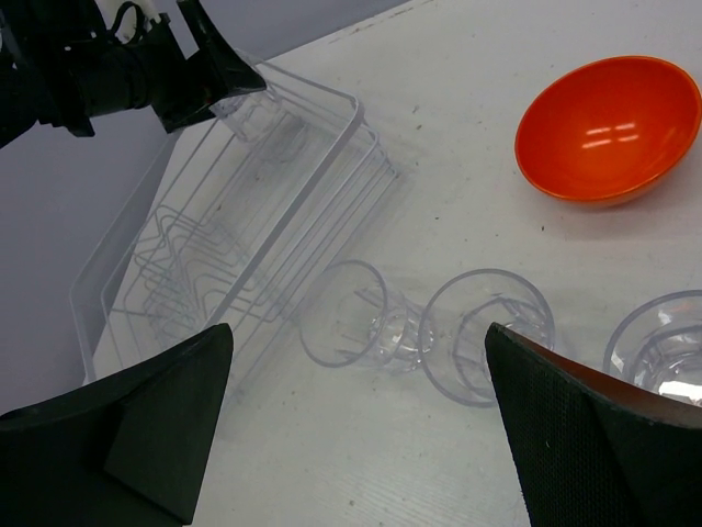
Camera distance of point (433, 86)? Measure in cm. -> roughly 47.3 cm
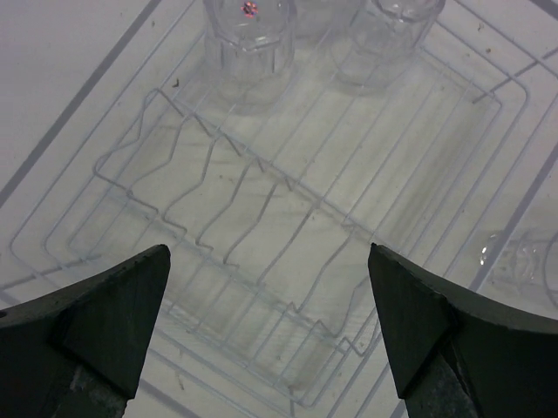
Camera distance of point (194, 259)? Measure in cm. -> roughly 33.5 cm
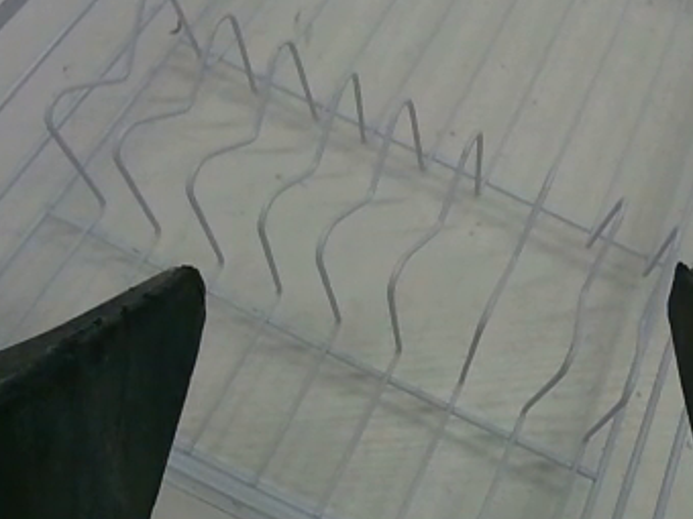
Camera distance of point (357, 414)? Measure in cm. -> roughly 36.9 cm
